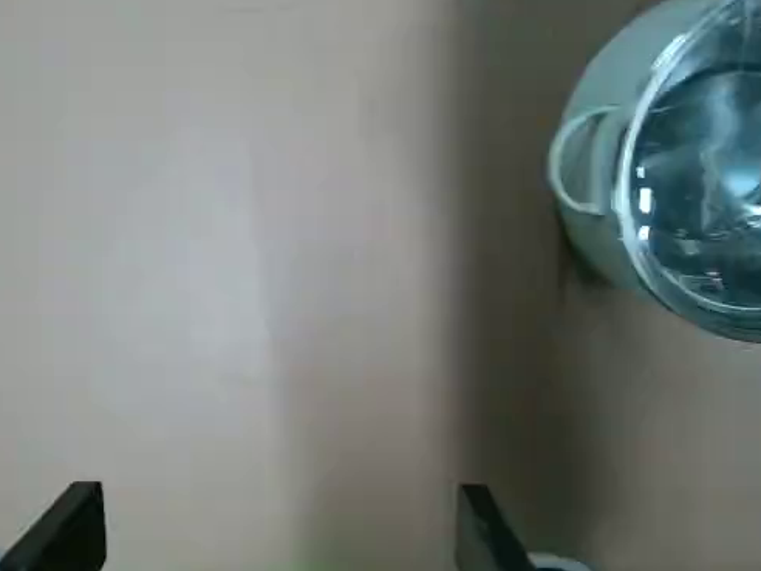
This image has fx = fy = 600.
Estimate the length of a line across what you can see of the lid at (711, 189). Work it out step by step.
Actual size ≈ 19.8 cm
Endpoints: (711, 13), (711, 328)
Apparent size = 328 − 13 = 315 px
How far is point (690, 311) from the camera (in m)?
0.40
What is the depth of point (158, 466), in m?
0.62
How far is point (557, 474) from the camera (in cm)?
59.8
